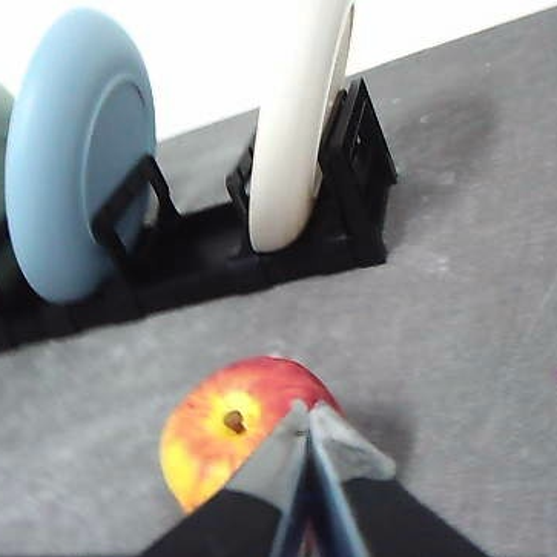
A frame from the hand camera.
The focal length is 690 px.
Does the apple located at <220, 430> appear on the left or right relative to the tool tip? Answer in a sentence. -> Compared with the jaws, the apple located at <220, 430> is off to the left.
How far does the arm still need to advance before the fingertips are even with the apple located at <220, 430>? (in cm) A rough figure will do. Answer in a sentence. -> The along-axis distance from the fingertips to the apple located at <220, 430> works out to 10 cm.
